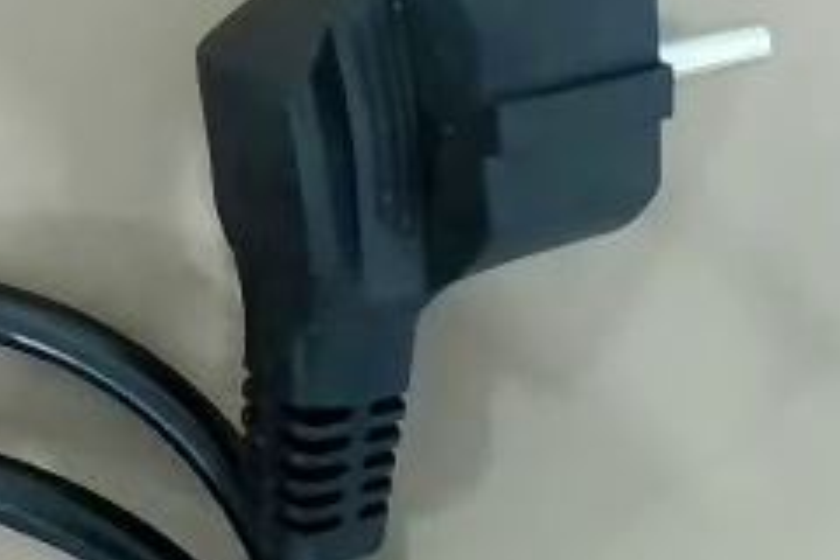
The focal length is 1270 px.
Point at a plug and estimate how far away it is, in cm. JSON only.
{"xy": [435, 99], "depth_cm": 10.8}
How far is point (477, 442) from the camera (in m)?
0.154
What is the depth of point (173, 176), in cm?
14.0
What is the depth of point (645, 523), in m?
0.160
